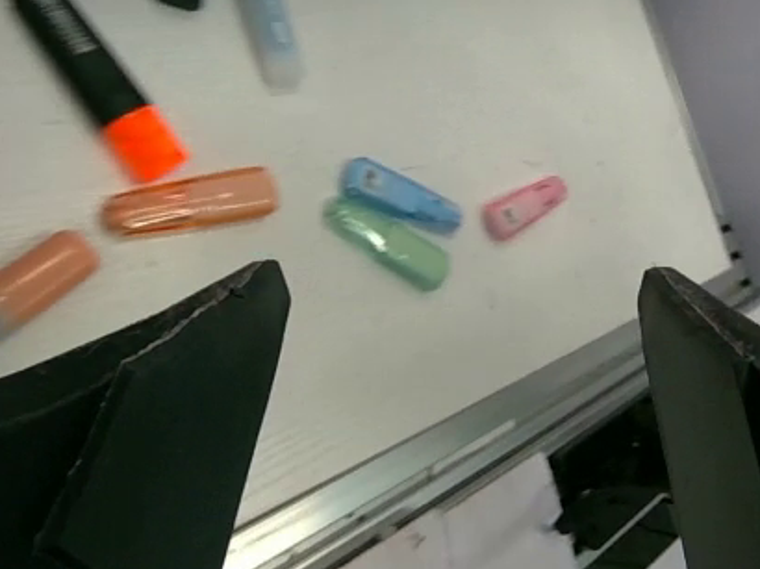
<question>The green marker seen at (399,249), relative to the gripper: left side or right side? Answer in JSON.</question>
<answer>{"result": "left"}</answer>
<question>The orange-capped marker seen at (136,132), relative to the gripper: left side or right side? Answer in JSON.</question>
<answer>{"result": "left"}</answer>
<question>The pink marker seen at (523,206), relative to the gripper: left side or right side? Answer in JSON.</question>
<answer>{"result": "right"}</answer>
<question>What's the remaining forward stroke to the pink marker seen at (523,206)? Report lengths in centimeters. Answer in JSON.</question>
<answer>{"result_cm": 24.1}</answer>
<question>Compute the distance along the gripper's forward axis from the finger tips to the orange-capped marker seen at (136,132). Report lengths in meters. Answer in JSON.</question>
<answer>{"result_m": 0.163}</answer>
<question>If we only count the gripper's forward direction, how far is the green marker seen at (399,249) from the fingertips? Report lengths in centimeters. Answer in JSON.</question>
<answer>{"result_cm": 17.2}</answer>
